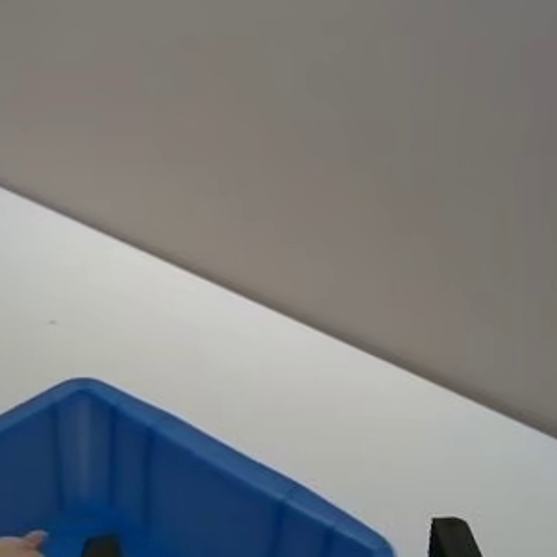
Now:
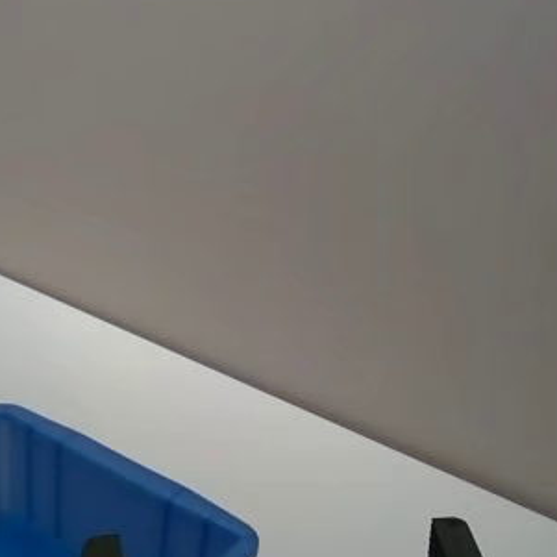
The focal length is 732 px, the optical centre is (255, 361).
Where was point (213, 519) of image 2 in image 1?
[338, 527]
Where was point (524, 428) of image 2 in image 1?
out of view
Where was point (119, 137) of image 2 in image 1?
[196, 59]
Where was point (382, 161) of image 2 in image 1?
[518, 80]
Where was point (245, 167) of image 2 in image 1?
[345, 91]
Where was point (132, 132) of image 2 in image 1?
[211, 52]
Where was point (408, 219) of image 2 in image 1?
[547, 150]
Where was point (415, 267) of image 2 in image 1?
[553, 208]
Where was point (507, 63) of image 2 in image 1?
out of view
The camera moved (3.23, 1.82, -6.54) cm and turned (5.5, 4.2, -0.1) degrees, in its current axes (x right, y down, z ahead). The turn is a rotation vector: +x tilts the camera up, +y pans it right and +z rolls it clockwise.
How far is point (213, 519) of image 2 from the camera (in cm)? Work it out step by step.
Same point in image 1: (338, 527)
Lens distortion: small
With the camera's turn undone = (338, 527) rotated by (-5.5, -4.2, 0.1) degrees = (285, 602)
Shift in y = 602 - 519 = 83 px
Pixels from centre = 602 - 361 = 241 px
Depth = (focal length * move down - pixels from centre * move ahead) / shift = (732 * 1.82 - 241 * (-6.54)) / 83 = (1332.24 - (-1576.14)) / 83 = 2908.38 / 83 = 35.0 cm
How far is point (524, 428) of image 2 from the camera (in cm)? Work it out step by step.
Same point in image 1: out of view, so can't triangulate
Estimated depth ≈ 51.2 cm
